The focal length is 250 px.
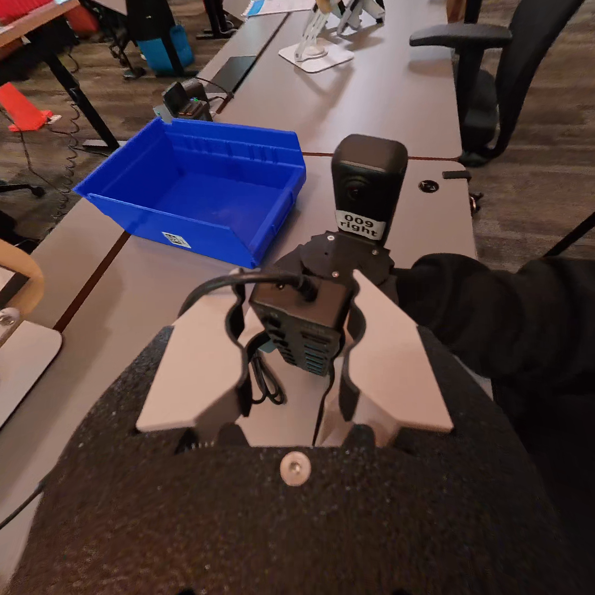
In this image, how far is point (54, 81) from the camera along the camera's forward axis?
291.4 cm

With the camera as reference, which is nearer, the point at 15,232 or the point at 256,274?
the point at 256,274

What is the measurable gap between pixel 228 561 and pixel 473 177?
1.944 meters

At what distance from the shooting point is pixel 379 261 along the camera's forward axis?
7.99 inches

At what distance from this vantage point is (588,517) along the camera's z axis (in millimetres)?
188

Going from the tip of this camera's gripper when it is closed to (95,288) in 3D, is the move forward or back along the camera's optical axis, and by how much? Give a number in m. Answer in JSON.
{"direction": "forward", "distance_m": 0.258}

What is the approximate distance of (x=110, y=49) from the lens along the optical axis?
9.897ft

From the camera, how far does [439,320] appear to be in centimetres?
25.7

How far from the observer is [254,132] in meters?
0.411

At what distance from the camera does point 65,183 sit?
72.91 inches

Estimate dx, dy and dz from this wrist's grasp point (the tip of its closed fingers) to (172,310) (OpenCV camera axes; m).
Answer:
(-0.188, 0.034, 0.222)

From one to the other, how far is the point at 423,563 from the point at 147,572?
1.68 inches

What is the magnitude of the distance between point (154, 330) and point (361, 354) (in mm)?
362

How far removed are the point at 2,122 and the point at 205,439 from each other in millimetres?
4220

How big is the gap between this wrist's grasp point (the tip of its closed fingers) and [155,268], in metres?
0.358

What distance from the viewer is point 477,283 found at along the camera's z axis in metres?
0.253

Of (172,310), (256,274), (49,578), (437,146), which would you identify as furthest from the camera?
(437,146)

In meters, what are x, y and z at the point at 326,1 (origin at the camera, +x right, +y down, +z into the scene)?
(0.070, -0.706, 0.595)

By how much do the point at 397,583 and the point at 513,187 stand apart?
1.942 m

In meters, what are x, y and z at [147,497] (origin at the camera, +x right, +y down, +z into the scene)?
(-0.027, 0.037, 0.046)

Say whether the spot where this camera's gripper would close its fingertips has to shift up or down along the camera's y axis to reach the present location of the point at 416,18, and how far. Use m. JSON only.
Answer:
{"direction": "up", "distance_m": 0.940}

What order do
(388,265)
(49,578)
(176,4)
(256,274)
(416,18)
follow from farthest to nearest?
(176,4), (416,18), (388,265), (256,274), (49,578)

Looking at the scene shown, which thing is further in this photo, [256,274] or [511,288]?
[511,288]

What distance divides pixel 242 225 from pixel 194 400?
0.415 meters

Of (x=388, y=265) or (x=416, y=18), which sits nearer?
(x=388, y=265)

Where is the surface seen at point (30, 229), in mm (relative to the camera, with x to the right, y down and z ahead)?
(-1743, -446, 1630)

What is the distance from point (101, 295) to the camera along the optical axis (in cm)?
40.2
